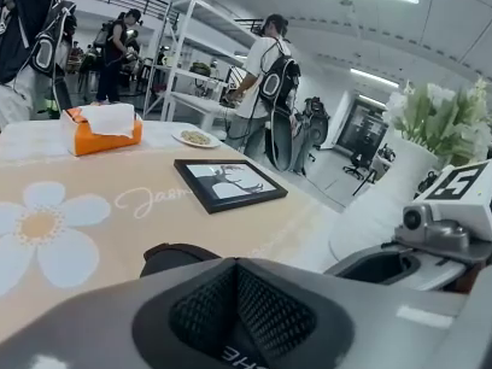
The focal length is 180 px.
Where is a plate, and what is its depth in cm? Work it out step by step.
Position in the image: (176, 134)
Opposite edges: (173, 132), (219, 143)
Span in the image = √((219 - 173)² + (143 - 132)²) = 47 px
Physical span ≈ 14.5 cm
Distance from the camera = focal length × physical span / span in the image = 180 × 14.5 / 47 = 55.5 cm
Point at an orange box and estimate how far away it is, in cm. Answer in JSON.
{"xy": [80, 140], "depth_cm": 26.3}
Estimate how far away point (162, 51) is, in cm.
211.2
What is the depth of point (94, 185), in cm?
23.3
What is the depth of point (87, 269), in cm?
13.2
